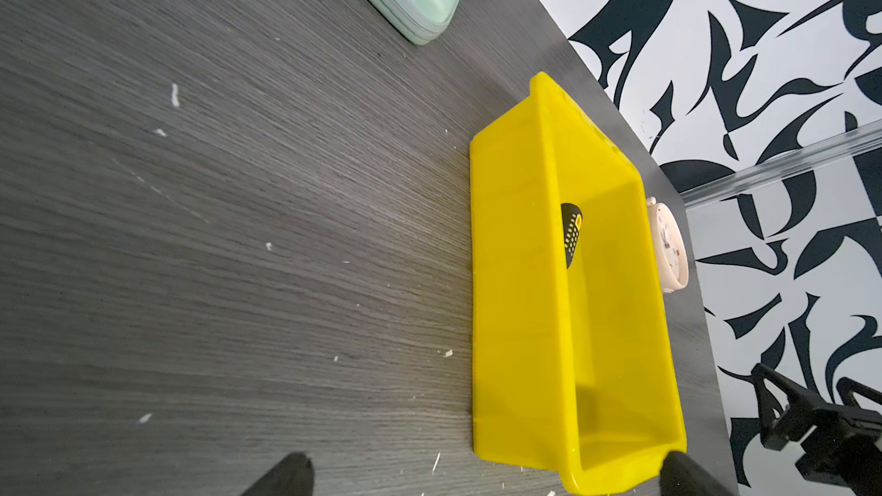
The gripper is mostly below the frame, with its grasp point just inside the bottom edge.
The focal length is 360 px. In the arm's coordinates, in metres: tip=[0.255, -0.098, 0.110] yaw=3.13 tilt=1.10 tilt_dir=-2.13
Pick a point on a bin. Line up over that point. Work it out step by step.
Bin: at (603, 357)
Going straight down, the gripper lands at: (309, 464)
Error right in the picture ≈ 0.245 m
Error up in the picture ≈ 0.071 m
Picture right, in the arm's axes = (cos(yaw), sin(yaw)) = (cos(3.13), sin(3.13)) = (-1.000, 0.012)
Picture up, in the arm's axes = (-sin(yaw), cos(yaw)) = (-0.012, -1.000)
Move = error right * picture right + error up * picture up = 0.245 * (-1.000, 0.012) + 0.071 * (-0.012, -1.000) = (-0.246, -0.068) m
New position = tip + move = (0.255, -0.098) + (-0.246, -0.068) = (0.009, -0.166) m
Length of the move = sqrt((-0.246)^2 + (-0.068)^2) = 0.255 m
Lined up to begin with (within 0.02 m)? 0.255 >= 0.02, so no
